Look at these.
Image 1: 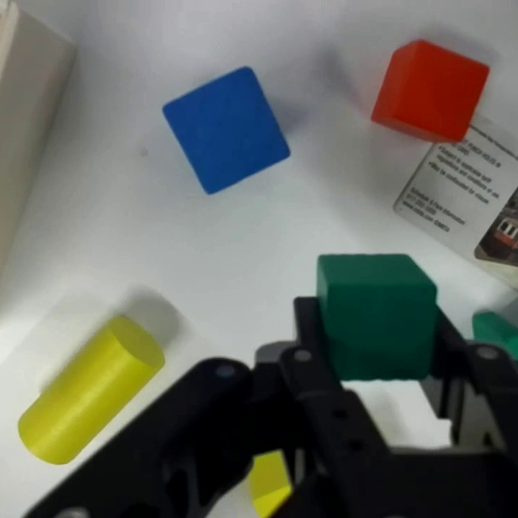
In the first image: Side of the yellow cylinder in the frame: left.
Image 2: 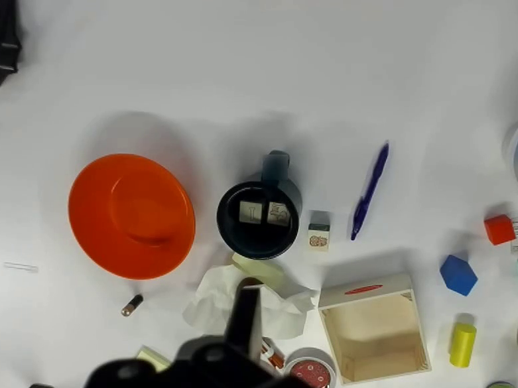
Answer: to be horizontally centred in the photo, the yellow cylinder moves left.
